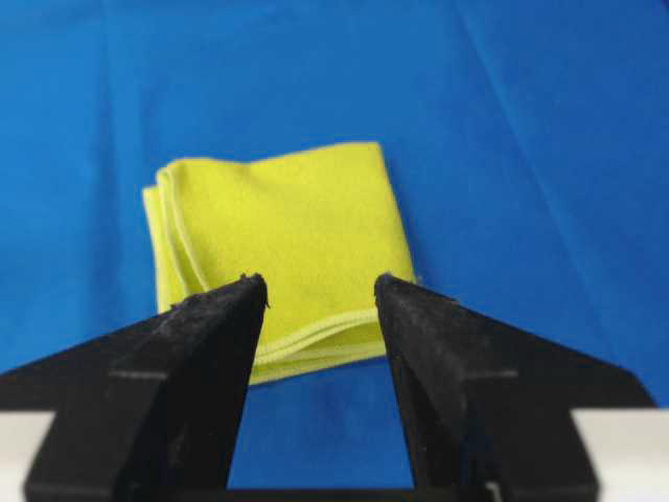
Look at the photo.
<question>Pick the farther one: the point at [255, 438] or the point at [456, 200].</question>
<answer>The point at [456, 200].</answer>
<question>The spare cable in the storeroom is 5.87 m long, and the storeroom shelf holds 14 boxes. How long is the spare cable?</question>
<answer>5.87 m</answer>
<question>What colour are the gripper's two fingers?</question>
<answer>The gripper's fingers are black.</answer>
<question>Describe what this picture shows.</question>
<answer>A folded yellow cloth lies on a blue fabric surface, with two black gripper fingers reaching in from the bottom of the view.</answer>
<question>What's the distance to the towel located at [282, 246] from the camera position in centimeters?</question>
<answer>About 40.3 cm.</answer>
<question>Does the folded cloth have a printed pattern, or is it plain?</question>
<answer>Plain, no printed pattern</answer>
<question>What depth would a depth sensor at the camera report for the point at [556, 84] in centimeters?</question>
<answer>About 51.0 cm.</answer>
